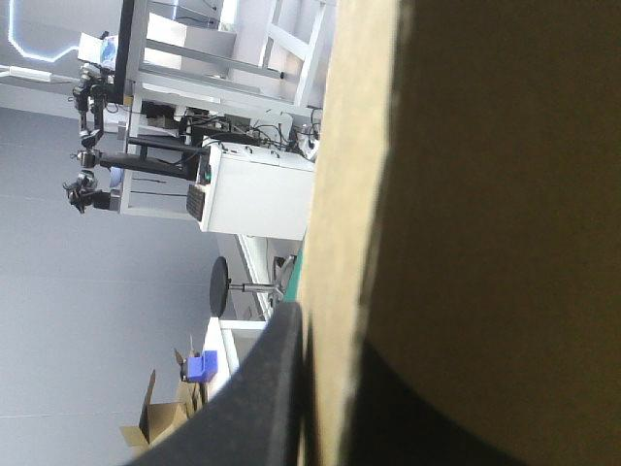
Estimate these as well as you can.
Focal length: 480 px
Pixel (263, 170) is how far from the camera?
2.56 m.
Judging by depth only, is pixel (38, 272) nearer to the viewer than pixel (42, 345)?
No.
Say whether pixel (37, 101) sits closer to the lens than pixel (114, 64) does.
No.
